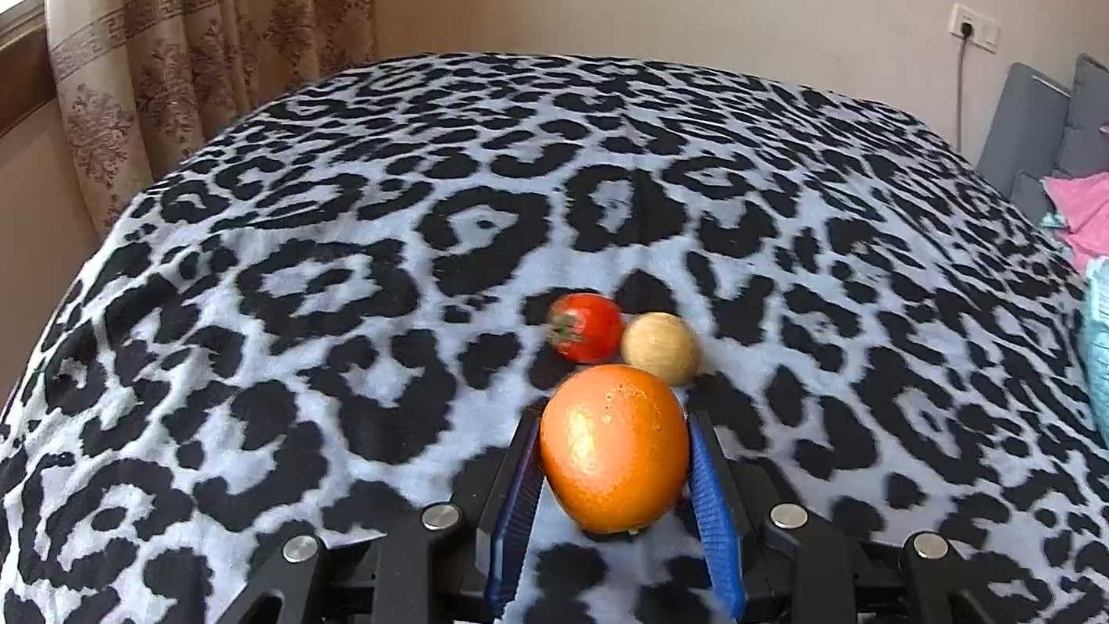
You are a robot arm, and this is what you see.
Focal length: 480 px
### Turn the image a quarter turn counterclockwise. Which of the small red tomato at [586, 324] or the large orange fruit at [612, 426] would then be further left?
the small red tomato

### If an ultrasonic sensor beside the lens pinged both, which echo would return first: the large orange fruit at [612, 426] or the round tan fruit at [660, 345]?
the large orange fruit

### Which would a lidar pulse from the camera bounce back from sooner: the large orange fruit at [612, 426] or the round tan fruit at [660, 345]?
the large orange fruit

